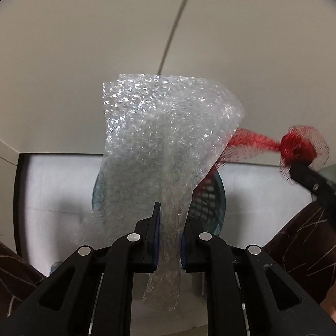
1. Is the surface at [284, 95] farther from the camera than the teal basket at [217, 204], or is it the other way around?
teal basket at [217, 204]
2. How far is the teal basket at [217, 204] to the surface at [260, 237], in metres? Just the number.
0.495
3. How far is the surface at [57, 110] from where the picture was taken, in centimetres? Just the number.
21.4
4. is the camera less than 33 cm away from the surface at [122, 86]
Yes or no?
yes
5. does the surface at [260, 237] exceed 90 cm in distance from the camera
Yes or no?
no
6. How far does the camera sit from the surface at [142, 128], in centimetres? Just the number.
15.1
